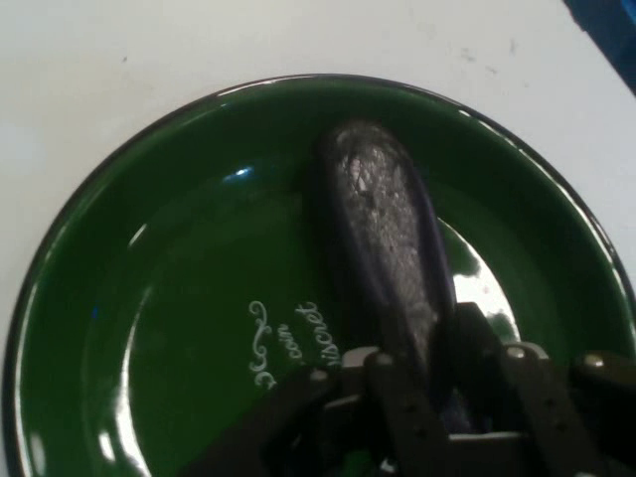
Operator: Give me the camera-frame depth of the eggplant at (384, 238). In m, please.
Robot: About 0.196 metres.
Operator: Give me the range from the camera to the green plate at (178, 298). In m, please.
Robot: About 0.233 metres.
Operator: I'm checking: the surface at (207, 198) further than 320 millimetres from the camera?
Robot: No.
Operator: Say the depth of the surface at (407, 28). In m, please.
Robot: About 0.302 metres.
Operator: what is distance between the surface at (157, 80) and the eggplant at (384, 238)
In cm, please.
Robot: About 14.2 centimetres.
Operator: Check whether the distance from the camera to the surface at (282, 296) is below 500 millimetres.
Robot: Yes.
